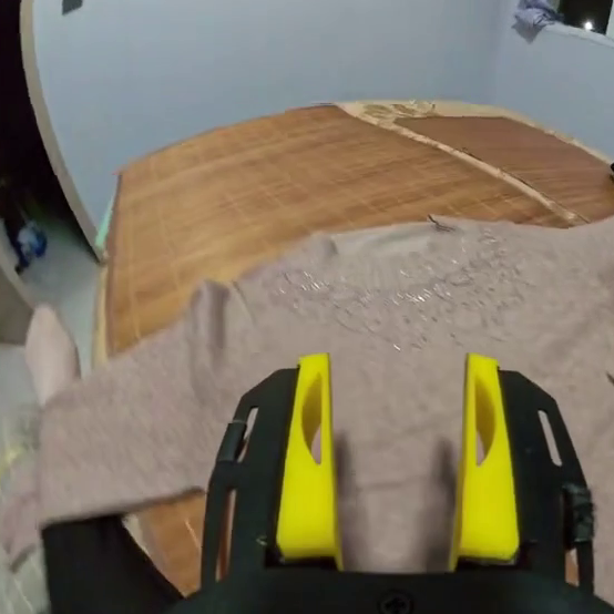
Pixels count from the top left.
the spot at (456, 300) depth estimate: 41.9 cm.
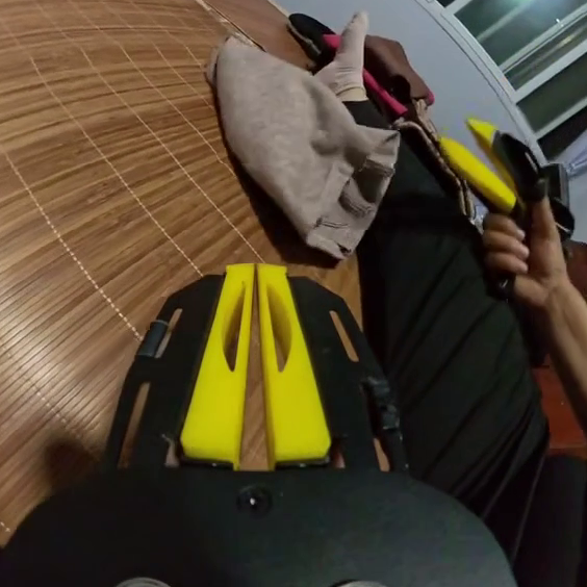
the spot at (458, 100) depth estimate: 192.2 cm.
